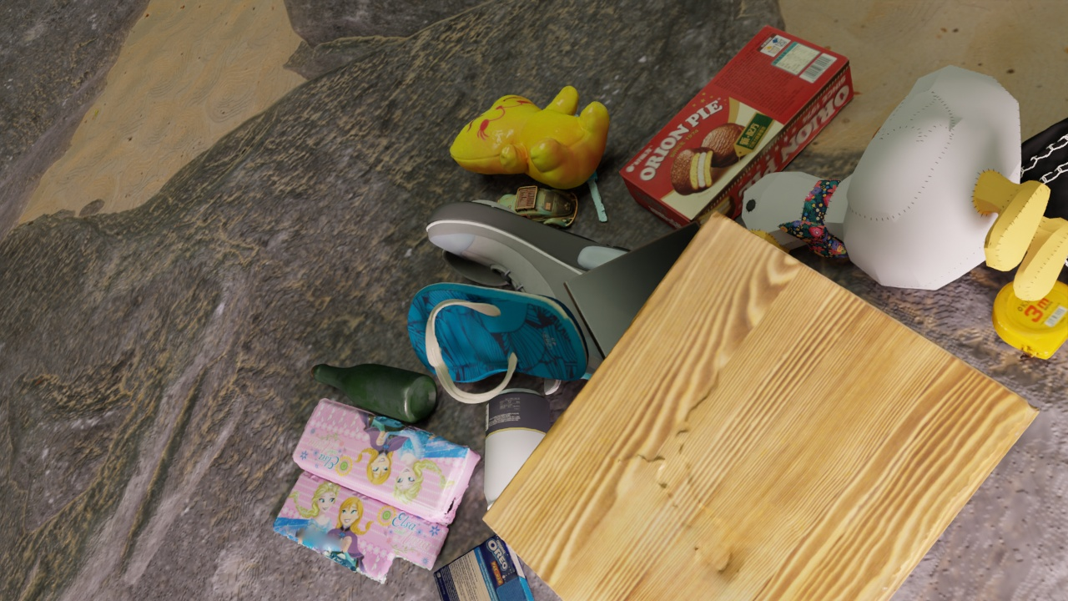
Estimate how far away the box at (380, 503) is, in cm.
82.6
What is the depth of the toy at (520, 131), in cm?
92.1
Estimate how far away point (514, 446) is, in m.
0.71
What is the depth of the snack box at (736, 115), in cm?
81.9
